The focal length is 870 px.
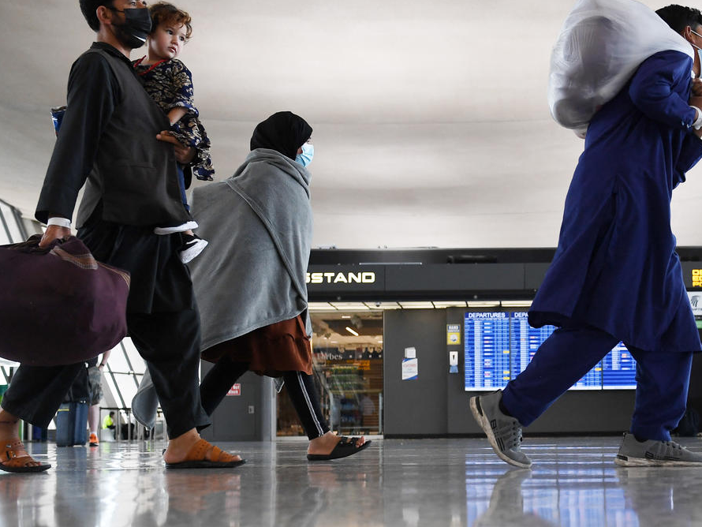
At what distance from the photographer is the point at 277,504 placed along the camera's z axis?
1.66 meters

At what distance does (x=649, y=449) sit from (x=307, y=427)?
149 centimetres

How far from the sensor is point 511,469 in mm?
2932

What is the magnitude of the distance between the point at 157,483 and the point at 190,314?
0.83 m

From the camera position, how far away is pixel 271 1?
8970 mm

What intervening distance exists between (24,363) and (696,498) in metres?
1.72

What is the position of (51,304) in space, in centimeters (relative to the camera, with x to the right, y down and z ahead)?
(-76, 10, 221)

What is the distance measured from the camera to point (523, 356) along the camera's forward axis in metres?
14.3

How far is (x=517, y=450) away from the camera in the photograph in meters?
3.00

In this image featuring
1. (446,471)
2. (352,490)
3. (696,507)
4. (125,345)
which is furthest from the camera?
(125,345)

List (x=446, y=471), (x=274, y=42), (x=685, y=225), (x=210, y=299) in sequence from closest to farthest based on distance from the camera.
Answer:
(x=446, y=471) < (x=210, y=299) < (x=274, y=42) < (x=685, y=225)

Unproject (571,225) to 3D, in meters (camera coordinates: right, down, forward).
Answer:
(0.76, -0.13, 3.00)

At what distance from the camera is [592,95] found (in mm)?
3107

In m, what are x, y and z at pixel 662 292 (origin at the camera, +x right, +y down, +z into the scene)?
(1.03, 0.09, 2.88)

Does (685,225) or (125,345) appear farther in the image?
(125,345)

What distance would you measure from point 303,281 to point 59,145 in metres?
1.50

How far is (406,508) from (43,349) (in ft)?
3.66

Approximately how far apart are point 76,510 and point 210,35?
8853mm

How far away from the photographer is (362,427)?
14.8m

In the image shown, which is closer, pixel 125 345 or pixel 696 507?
pixel 696 507

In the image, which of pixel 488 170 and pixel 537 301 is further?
pixel 488 170

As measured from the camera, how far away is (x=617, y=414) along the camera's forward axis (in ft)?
45.5

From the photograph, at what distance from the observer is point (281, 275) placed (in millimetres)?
3857
